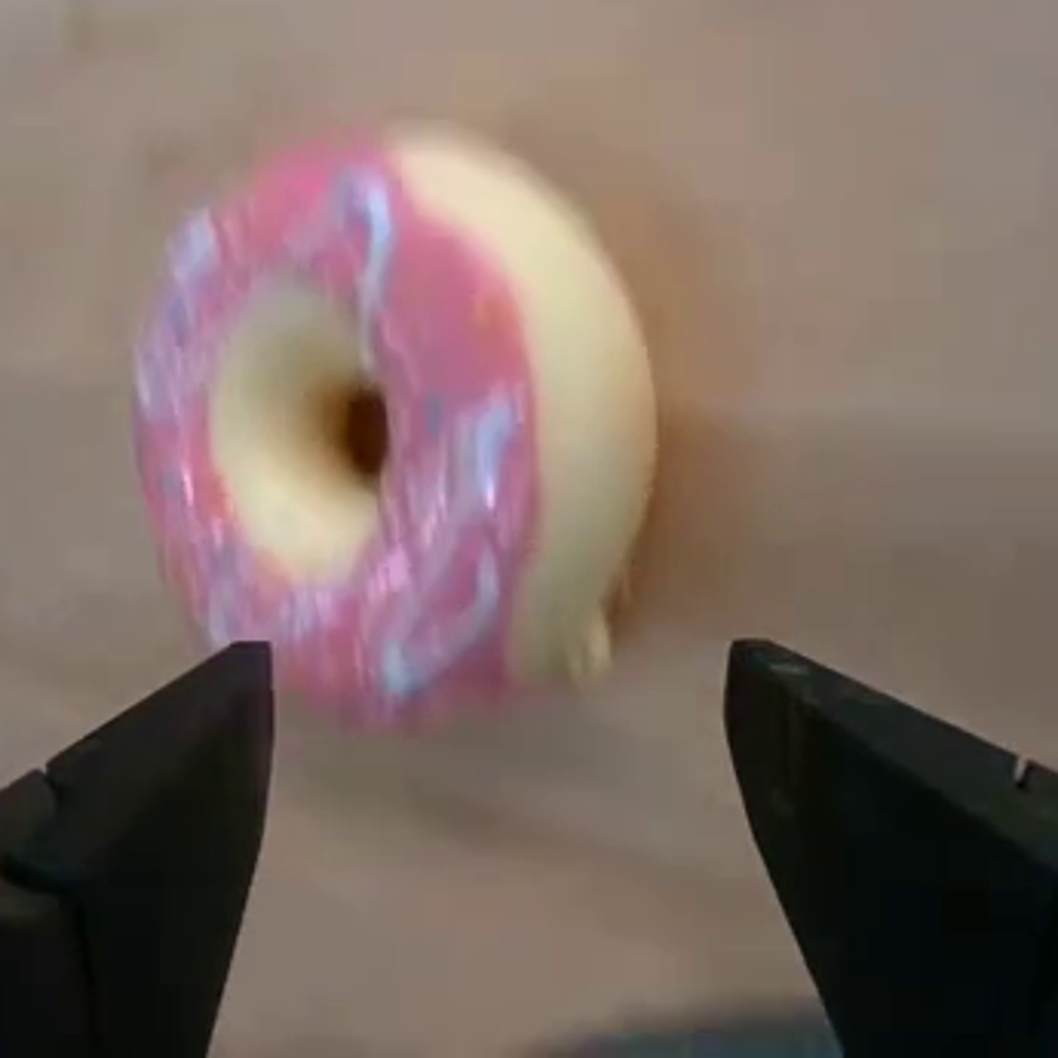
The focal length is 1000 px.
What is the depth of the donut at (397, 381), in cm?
13.3
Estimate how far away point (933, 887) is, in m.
0.070
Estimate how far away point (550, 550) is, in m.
0.120
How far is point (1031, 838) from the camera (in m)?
0.063
